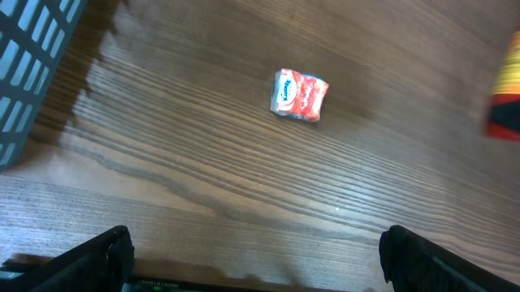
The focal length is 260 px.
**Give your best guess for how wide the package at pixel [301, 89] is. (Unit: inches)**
2.6 inches

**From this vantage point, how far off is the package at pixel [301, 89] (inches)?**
13.2 inches

